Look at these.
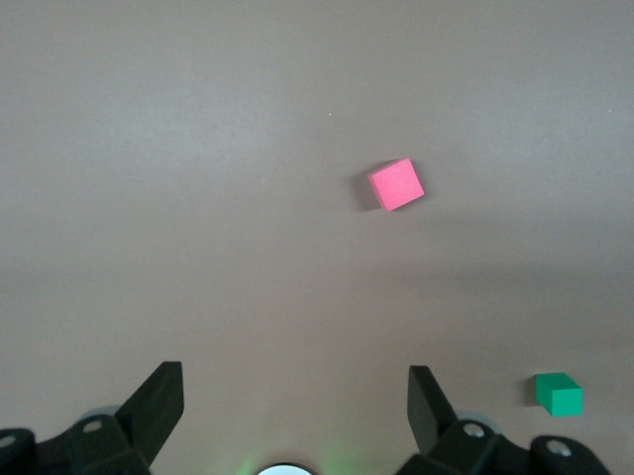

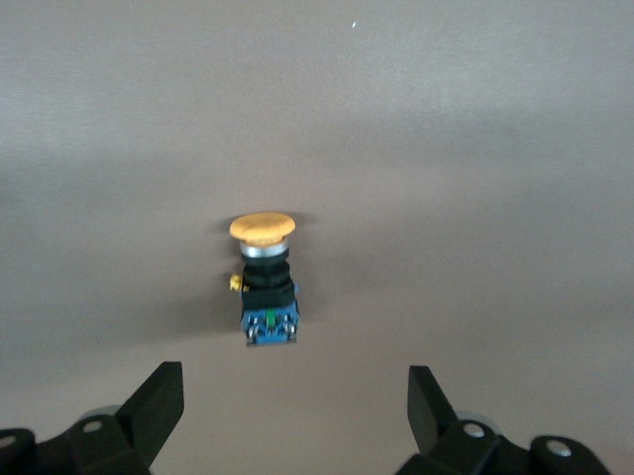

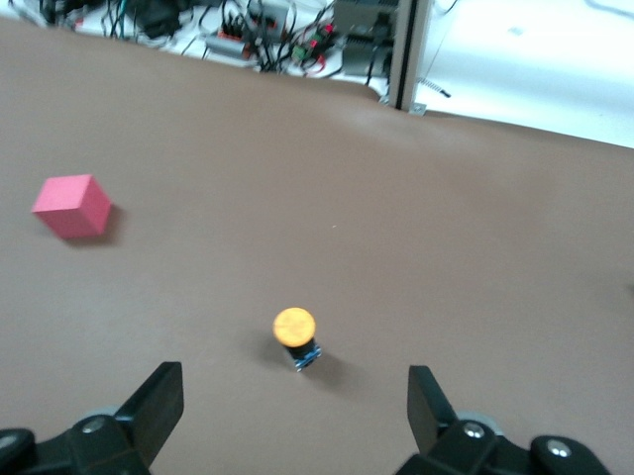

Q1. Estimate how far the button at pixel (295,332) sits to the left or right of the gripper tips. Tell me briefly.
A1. Should be 0.012 meters left.

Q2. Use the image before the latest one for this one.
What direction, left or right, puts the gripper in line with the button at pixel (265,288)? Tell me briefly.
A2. Pretty sure it's left.

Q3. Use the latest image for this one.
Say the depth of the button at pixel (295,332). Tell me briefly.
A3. About 0.342 meters from the camera.

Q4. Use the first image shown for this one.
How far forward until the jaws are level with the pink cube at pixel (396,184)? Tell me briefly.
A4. Looks like 0.410 meters.

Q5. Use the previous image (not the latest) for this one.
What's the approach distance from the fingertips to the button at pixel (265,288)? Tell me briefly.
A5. 0.071 meters from the fingertips.

